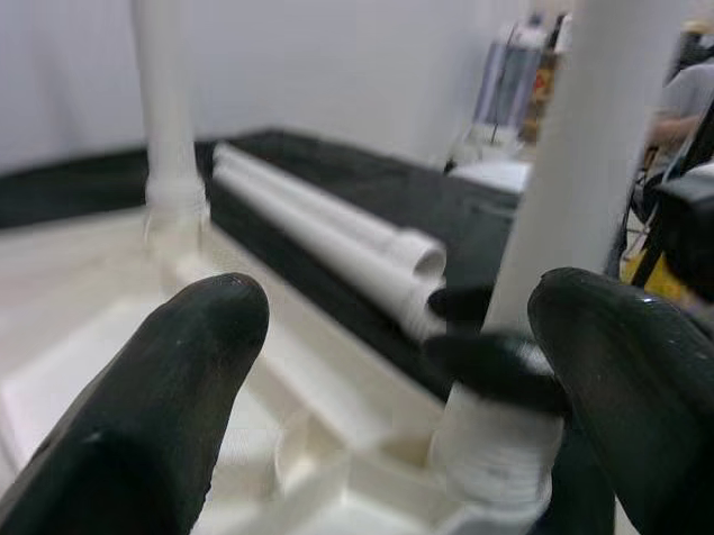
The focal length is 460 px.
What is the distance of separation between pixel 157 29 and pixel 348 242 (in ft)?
0.723

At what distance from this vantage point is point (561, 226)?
6.35 inches

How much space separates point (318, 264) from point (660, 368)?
35.7 centimetres

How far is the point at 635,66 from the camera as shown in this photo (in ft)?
0.439

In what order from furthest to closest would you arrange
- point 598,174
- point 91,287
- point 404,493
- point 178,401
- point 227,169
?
point 227,169 > point 91,287 > point 404,493 > point 598,174 > point 178,401

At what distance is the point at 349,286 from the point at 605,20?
283 millimetres

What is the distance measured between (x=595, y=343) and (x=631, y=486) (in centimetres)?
2.2

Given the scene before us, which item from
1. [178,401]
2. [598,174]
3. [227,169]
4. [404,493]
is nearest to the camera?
[178,401]

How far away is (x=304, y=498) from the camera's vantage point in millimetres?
197

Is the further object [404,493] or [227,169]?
[227,169]

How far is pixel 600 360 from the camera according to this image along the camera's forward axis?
7.7 cm

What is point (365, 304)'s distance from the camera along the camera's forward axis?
370mm

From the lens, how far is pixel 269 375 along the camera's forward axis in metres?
0.279

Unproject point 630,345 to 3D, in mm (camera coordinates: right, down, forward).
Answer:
(42, 12, 70)

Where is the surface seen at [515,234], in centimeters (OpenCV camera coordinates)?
(6.2, -1.3, 17.7)

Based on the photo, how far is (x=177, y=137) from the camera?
14.77 inches

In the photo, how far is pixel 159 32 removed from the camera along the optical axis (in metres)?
0.341

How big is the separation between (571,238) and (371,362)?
0.151 meters

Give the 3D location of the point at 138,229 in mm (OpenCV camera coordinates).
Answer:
(-181, -31, 378)

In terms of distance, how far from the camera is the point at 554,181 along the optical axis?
158 millimetres

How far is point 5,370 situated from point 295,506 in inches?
7.38

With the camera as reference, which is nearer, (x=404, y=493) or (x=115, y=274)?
(x=404, y=493)

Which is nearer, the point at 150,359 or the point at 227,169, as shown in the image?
the point at 150,359
